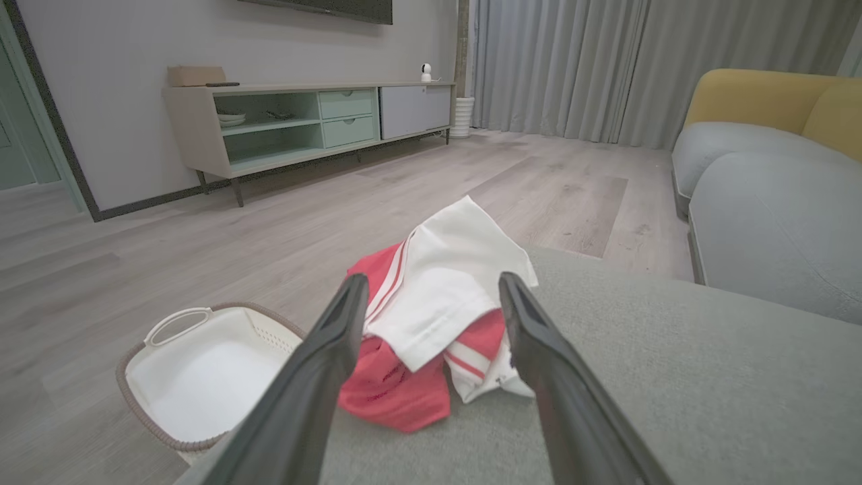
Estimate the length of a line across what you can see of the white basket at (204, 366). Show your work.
Actual span ≈ 25.8 cm
Opposite edges: (145, 426), (263, 308)
Span in the image = sqrt((263 - 145)^2 + (426 - 308)^2) = 167 px
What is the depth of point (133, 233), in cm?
126.8
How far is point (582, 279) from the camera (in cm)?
34.9
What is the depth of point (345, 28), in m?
2.09
